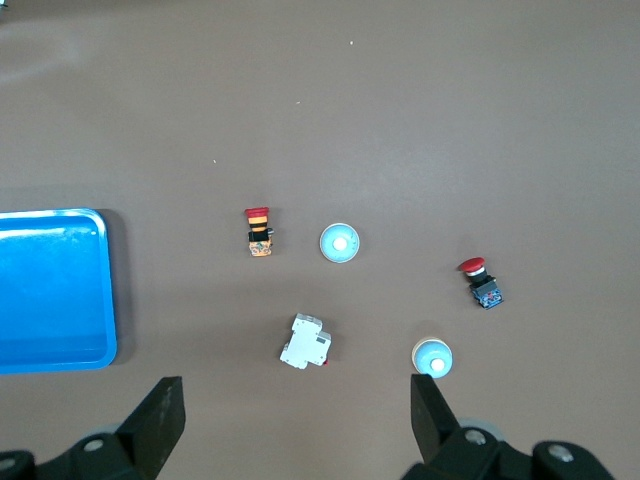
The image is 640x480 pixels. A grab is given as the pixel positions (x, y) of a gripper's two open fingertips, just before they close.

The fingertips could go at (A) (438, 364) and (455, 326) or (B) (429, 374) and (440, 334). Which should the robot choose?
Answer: B

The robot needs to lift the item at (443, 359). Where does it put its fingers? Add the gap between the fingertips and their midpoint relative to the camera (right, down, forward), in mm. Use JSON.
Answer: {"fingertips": [[426, 332], [440, 378]], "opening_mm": 82, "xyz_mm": [183, 188, 636]}

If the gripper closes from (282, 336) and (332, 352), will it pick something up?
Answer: Yes

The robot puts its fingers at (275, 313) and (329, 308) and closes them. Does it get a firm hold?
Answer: No

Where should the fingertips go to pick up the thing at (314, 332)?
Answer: [[286, 331], [333, 350]]

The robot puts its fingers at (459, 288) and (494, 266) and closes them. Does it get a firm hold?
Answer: Yes

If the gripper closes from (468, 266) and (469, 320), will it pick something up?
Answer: No

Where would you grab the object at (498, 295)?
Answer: [[463, 289], [495, 274]]

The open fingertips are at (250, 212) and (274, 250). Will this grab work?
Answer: No

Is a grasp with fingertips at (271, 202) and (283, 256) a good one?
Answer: No

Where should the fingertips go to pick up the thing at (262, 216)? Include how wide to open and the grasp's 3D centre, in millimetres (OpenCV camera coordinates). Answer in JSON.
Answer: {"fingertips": [[245, 232], [280, 230]], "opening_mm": 59, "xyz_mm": [-97, -16, 634]}

